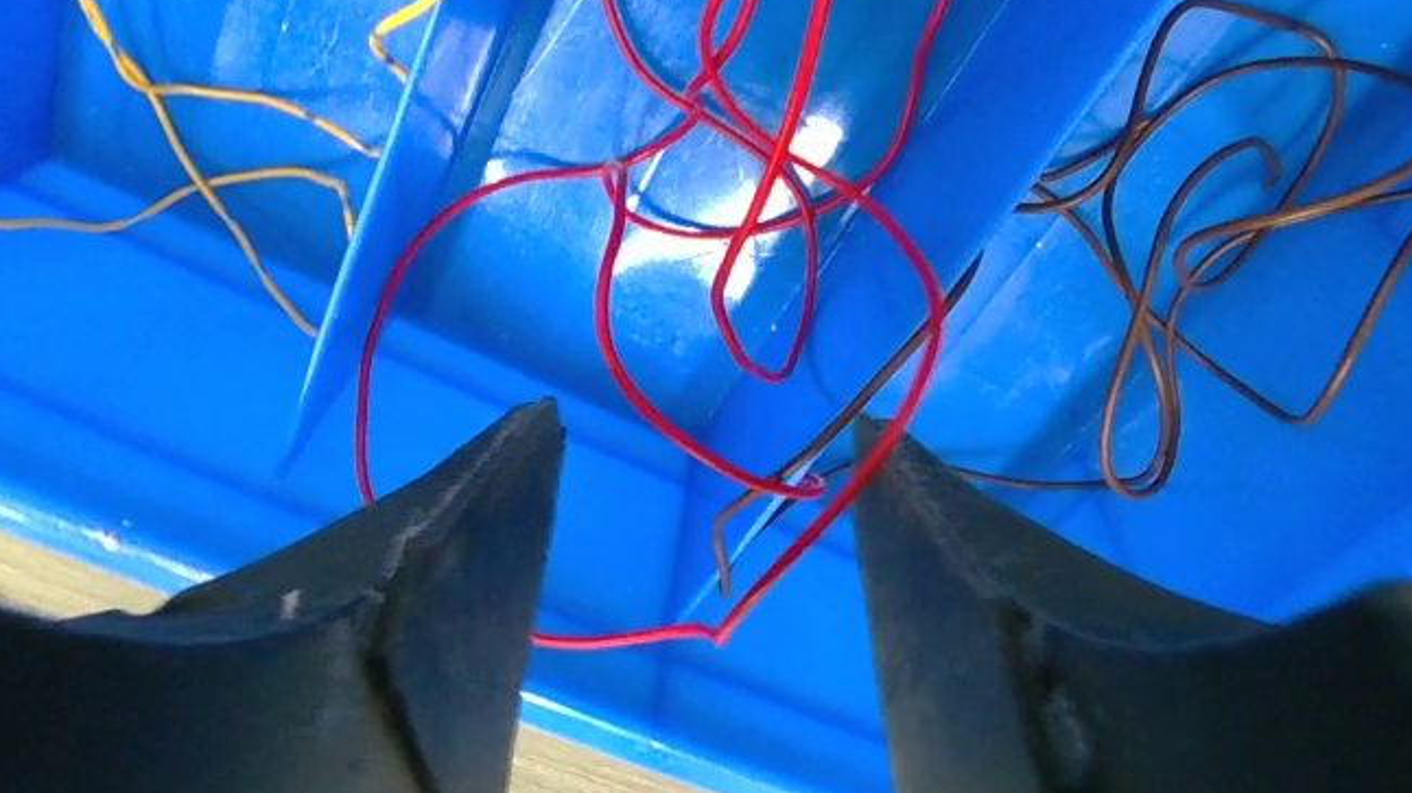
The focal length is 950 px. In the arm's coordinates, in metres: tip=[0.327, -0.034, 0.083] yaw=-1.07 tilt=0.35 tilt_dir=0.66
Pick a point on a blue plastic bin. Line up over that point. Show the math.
Blue plastic bin: pixel (62, 379)
Where the gripper would land: (724, 245)
Offset right in the picture ≈ -0.117 m
Offset up in the picture ≈ -0.005 m
Picture right, in the arm's axes = (cos(yaw), sin(yaw)) = (cos(-1.07), sin(-1.07)) = (0.480, -0.877)
Picture up, in the arm's axes = (-sin(yaw), cos(yaw)) = (0.877, 0.480)
Move = offset right × picture right + offset up × picture up = -0.117 × (0.480, -0.877) + (-0.005) × (0.877, 0.480) = (-0.061, 0.100) m
New position = tip + move = (0.327, -0.034) + (-0.061, 0.100) = (0.266, 0.066) m
Distance to move = √((-0.061)² + 0.100²) = 0.117 m
Already lined up (within 0.02 m)? 0.117 ≥ 0.02, so no
